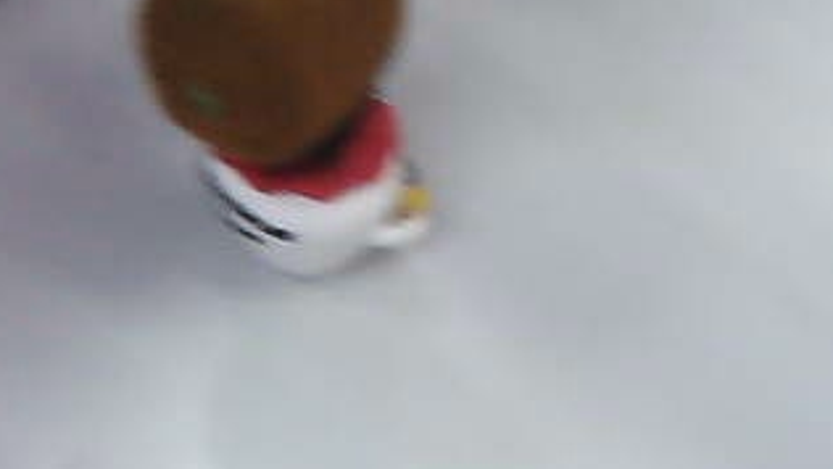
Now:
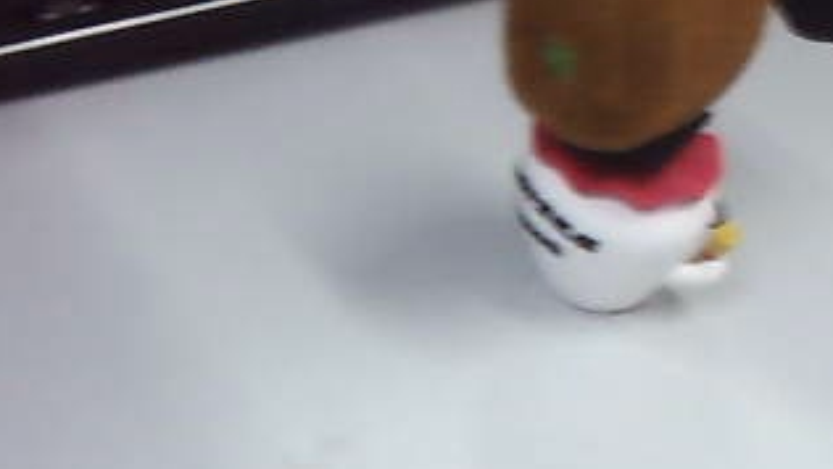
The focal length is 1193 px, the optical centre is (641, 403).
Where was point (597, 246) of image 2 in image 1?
[287, 235]
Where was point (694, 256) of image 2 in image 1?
[389, 218]
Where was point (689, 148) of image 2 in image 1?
[362, 126]
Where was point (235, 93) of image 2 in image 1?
out of view
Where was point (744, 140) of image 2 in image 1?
[443, 50]
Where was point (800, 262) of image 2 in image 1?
[502, 183]
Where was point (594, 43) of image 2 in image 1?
[228, 78]
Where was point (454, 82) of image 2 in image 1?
hidden
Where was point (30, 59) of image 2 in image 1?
out of view
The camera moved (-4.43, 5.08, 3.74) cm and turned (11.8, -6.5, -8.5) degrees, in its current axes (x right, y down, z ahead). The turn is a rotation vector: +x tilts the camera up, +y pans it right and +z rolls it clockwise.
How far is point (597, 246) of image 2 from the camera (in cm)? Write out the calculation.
Match in image 1: (287, 235)
Lens distortion: small
Without the rotation = (287, 235) rotated by (-11.8, 6.5, 8.5) degrees = (443, 444)
Shift in y = 444 - 246 = 198 px
Pixels from centre = 444 - 403 = 41 px
Depth = (focal length * move down - pixels from centre * move ahead) / shift = (1193 * 5.08 - 41 * 3.74) / 198 = (6060.44 - 153.34) / 198 = 5907.1 / 198 = 29.8 cm
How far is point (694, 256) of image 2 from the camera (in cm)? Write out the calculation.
Match in image 1: (389, 218)
Lens distortion: small
Without the rotation = (389, 218) rotated by (-11.8, 6.5, 8.5) degrees = (541, 441)
Shift in y = 441 - 256 = 185 px
Pixels from centre = 441 - 403 = 38 px
Depth = (focal length * move down - pixels from centre * move ahead) / shift = (1193 * 5.08 - 38 * 3.74) / 185 = (6060.44 - 142.12) / 185 = 5918.32 / 185 = 32.0 cm
